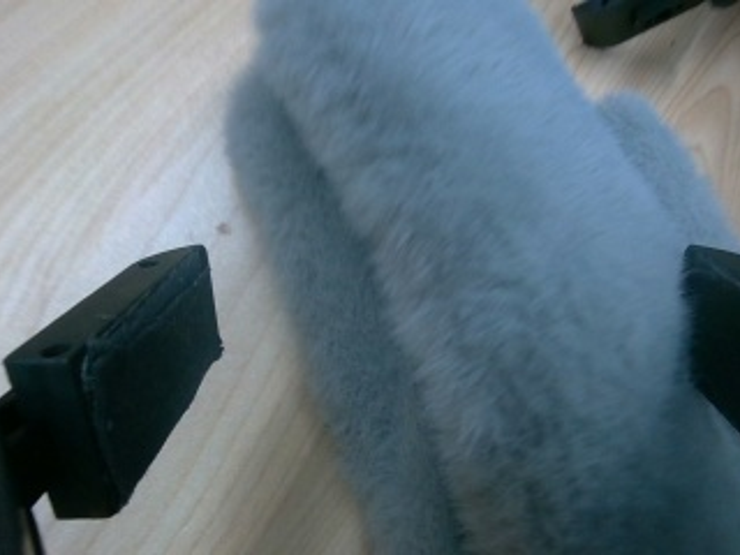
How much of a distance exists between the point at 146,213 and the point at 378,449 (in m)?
0.093

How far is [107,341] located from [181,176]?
0.101 meters

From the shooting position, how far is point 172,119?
0.161 m

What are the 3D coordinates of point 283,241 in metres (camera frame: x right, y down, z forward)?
(-0.024, -0.010, 0.145)

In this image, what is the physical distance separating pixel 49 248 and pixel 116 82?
58 mm

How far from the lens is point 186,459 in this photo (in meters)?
0.128

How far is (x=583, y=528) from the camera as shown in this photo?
79mm

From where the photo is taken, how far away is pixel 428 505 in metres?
0.111

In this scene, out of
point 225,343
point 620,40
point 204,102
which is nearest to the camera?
point 225,343

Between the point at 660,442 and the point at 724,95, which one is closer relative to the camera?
the point at 660,442

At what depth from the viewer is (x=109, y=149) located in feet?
0.507

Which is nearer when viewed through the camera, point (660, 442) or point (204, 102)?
point (660, 442)

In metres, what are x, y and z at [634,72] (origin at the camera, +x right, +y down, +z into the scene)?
(0.108, -0.083, 0.196)

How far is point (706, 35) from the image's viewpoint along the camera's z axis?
21.0 cm

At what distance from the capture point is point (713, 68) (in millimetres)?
203

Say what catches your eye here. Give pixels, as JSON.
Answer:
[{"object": "fur", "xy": [496, 287]}]

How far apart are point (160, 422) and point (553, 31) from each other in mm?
201

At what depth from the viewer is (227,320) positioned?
141 mm
